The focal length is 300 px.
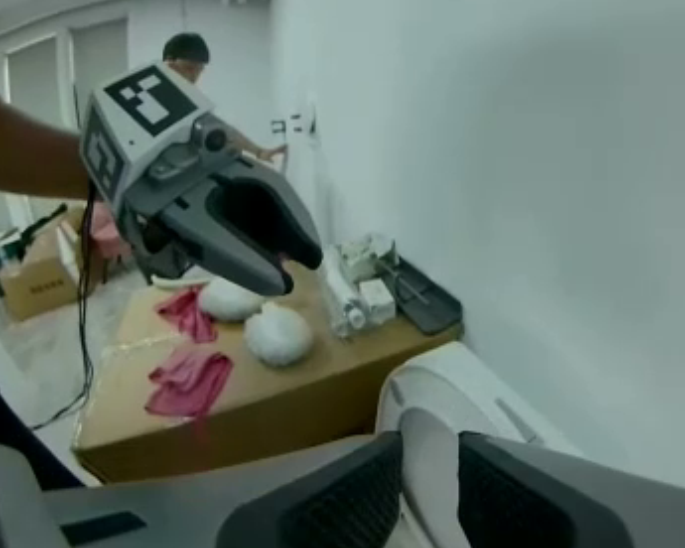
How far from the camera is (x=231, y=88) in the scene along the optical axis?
10.738 ft

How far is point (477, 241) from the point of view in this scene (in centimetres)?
53.4

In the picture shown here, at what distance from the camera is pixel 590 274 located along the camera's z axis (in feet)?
1.009

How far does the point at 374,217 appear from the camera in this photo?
3.337ft

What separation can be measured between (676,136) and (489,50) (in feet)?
1.103

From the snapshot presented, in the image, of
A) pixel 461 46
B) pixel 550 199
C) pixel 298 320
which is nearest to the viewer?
pixel 550 199

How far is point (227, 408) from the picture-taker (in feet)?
1.692

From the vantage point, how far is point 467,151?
0.506 meters

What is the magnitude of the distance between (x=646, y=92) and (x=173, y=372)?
0.867 m

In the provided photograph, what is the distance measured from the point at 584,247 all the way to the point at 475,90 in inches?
13.31

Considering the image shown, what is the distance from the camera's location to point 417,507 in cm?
44.3

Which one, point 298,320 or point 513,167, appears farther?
point 298,320

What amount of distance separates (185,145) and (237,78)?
3.906 metres

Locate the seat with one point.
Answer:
(435, 451)

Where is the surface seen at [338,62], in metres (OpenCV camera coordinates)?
(-0.058, -0.845, 1.092)

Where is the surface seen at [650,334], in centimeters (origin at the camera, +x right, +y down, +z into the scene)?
(35.8, 7.5, 23.0)

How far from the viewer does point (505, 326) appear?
498 mm

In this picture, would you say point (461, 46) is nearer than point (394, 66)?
Yes
